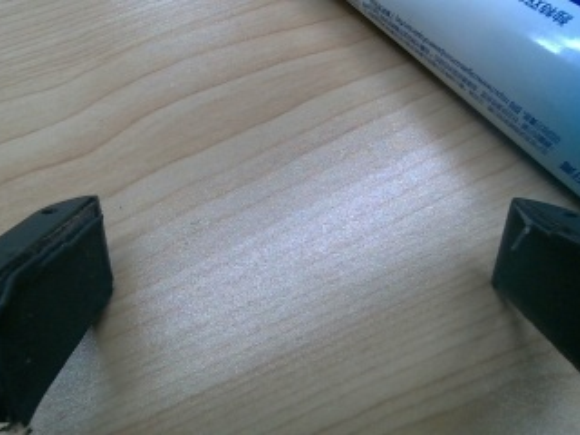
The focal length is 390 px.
Would you say the surface at (559,249) or the toothpaste at (530,82) is farther from the camera? Answer: the toothpaste at (530,82)
Give me the range from the camera to the surface at (106,283). Answer: 3.6 inches
Taking the surface at (67,299) as the reference, how far behind it is the surface at (526,129) in depth? Answer: 1.3 inches
